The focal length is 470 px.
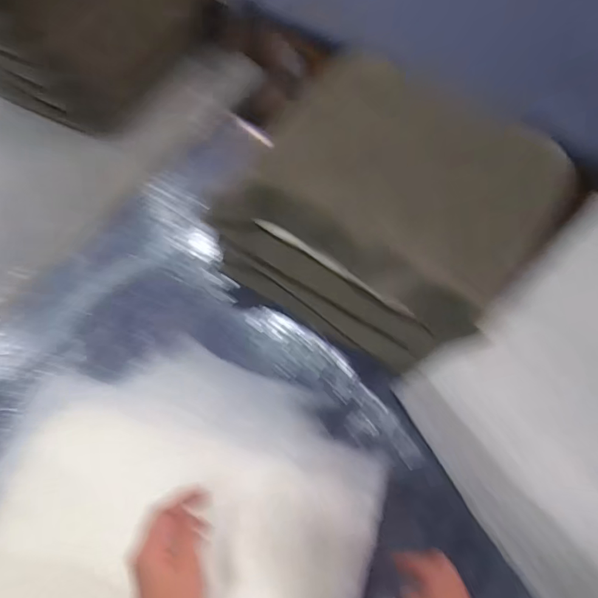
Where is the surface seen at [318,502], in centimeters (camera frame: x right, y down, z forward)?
(2.5, 25.9, 59.8)

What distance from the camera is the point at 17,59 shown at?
34.88 inches

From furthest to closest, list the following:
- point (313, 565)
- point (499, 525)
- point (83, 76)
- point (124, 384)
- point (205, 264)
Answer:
point (83, 76)
point (205, 264)
point (124, 384)
point (499, 525)
point (313, 565)

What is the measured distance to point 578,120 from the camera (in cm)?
132.3

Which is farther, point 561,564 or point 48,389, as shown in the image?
point 48,389

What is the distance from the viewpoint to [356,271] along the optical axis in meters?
0.665

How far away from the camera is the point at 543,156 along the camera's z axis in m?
0.716

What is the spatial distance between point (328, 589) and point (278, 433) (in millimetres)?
201

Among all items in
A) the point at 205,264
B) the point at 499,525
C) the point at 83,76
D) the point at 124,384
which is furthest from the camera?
the point at 83,76

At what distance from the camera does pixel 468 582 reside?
2.072ft

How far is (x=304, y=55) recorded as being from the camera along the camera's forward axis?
1136 mm

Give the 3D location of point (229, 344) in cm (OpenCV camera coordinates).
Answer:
(-11.5, 7.5, 77.4)

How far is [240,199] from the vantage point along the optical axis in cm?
70.9

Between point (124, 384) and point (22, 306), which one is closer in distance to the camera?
point (124, 384)

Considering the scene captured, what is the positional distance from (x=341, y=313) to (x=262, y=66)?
2.642ft

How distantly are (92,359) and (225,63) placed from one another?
84.4 cm

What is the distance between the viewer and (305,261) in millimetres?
712

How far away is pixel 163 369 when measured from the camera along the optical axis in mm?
743

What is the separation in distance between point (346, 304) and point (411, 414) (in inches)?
7.30

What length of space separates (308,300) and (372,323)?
0.398ft

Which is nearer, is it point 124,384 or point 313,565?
point 313,565

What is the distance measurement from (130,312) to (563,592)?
0.747 m

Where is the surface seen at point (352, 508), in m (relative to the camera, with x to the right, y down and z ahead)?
(0.067, 0.266, 0.594)
